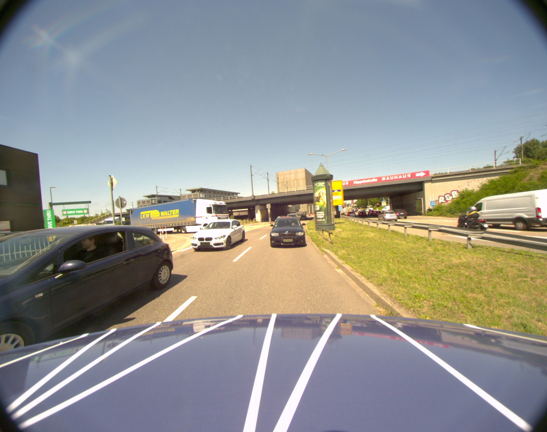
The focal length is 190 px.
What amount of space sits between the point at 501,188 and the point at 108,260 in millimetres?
38978

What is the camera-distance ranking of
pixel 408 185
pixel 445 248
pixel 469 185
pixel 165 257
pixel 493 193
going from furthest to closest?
pixel 408 185 > pixel 469 185 > pixel 493 193 > pixel 445 248 > pixel 165 257

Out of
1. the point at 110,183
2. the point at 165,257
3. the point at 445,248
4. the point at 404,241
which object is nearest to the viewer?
the point at 165,257

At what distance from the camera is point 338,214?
196 feet

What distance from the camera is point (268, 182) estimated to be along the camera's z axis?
2350 inches

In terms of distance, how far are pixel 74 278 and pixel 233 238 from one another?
763 centimetres

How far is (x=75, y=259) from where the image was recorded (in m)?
2.95

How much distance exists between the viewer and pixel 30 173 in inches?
558

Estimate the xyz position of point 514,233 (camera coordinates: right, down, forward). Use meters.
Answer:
(15.10, 0.95, 12.09)

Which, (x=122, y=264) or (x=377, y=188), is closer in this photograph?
(x=122, y=264)

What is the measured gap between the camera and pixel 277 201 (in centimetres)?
4955

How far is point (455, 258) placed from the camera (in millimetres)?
6016

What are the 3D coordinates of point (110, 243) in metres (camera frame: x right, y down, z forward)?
(-2.79, 0.44, 3.27)

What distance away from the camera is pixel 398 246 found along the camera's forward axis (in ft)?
27.8

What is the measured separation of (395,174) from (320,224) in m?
28.4

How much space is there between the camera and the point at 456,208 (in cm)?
2684

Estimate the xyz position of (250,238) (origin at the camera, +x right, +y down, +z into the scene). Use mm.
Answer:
(-1769, 1510, 14359)

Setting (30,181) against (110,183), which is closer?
(110,183)

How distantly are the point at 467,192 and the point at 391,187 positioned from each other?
1070 cm

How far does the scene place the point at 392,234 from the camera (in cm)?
1250

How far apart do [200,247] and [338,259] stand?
19.7 feet

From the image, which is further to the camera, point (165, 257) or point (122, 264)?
point (165, 257)

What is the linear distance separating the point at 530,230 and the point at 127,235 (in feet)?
66.5
